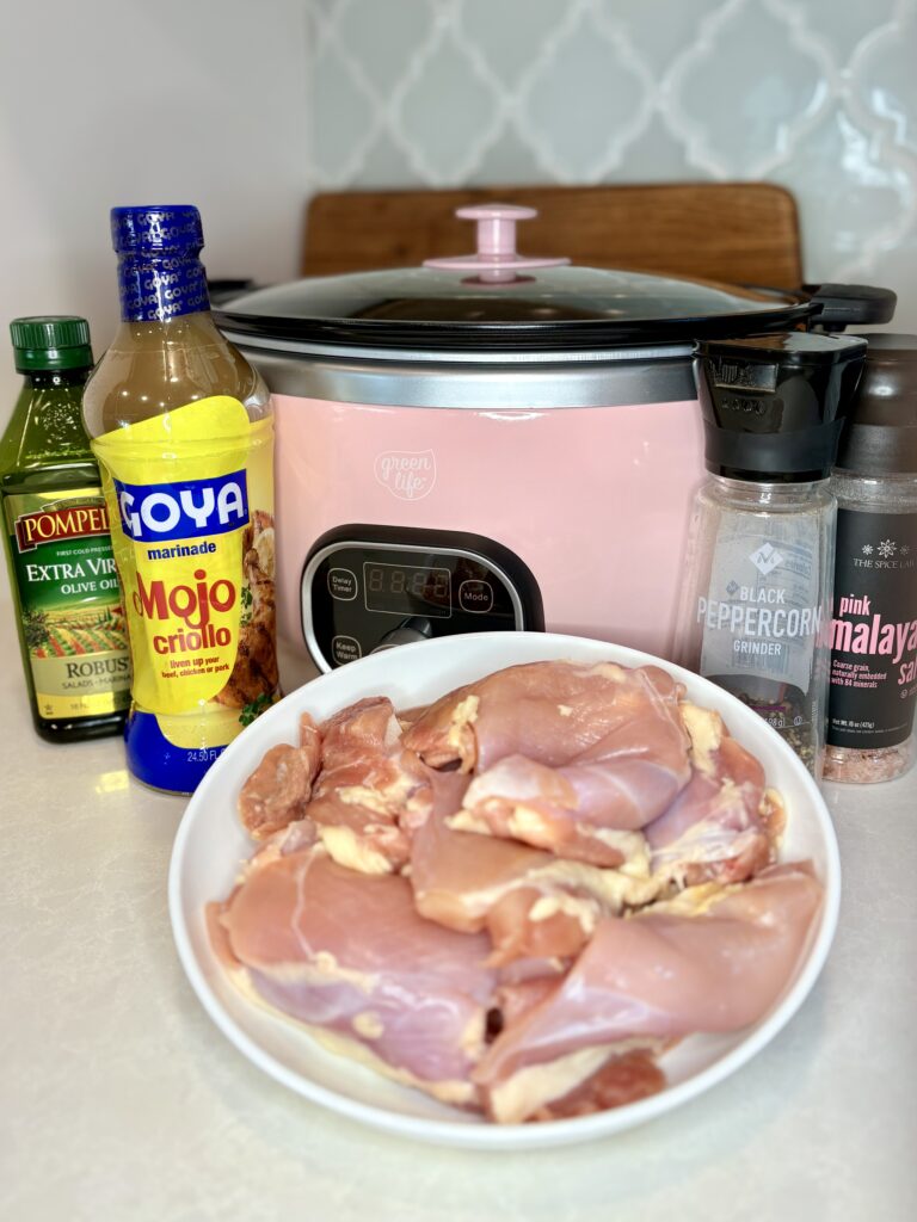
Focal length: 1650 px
Q: Along whichever side is longest, how long is the clear glass bottle at [186, 504] in inches?
A: about 11.0 inches
Q: Give me the longest visible dimension of the slow cooker glass lid at [505, 302]. In inches, please.
A: about 11.7 inches
Q: Let's figure out how wide the pile of raw chicken at [516, 886] is. In inches, please.
A: about 9.6 inches
Q: gripper aperture needed for the clear glass bottle at [186, 504] in inches?
A: about 3.0 inches
Q: Find the depth of the pile of raw chicken at [516, 886]. In inches, please.
A: about 25.5 inches
Q: distance from the pink slow cooker at [492, 439] to the pile of raw chicken at [516, 886] in inches?
A: about 9.7 inches
Q: Between the clear glass bottle at [186, 504] and the slow cooker glass lid at [505, 302], what's the distance in inches?
A: about 7.6 inches
